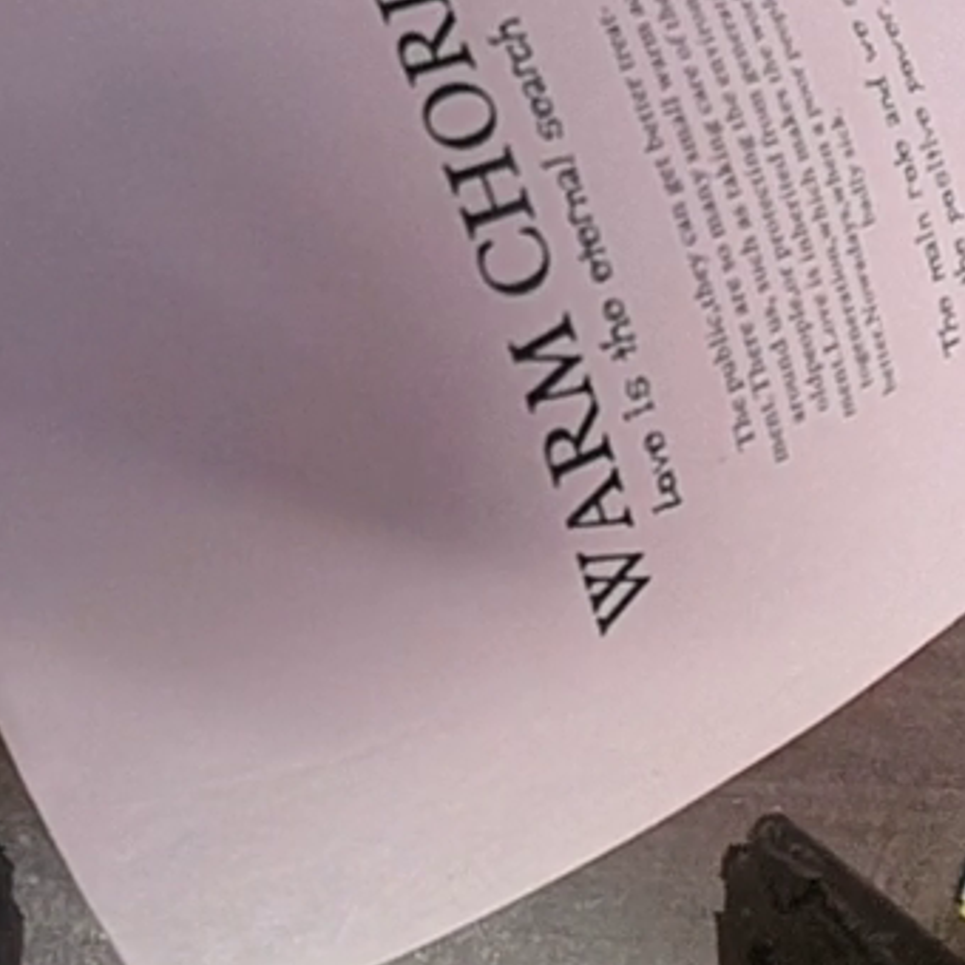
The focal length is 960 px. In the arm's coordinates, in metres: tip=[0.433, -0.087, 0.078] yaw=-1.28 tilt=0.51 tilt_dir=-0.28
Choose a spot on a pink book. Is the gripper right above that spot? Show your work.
Pink book: at (364, 327)
Going straight down, the gripper lands at: (305, 775)
Gap right in the picture ≈ 0.009 m
Gap up in the picture ≈ 0.060 m
Picture right, in the arm's axes = (cos(yaw), sin(yaw)) = (cos(-1.28), sin(-1.28)) = (0.287, -0.958)
Picture up, in the arm's axes = (-sin(yaw), cos(yaw)) = (0.958, 0.287)
Move = gap right × picture right + gap up × picture up = 0.009 × (0.287, -0.958) + 0.060 × (0.958, 0.287) = (0.060, 0.009) m
Target = tip + move = (0.433, -0.087) + (0.060, 0.009) = (0.493, -0.078) m
Distance to move = √(0.060² + 0.009²) = 0.061 m
Lined up (within 0.02 m)? 0.061 ≥ 0.02, so no
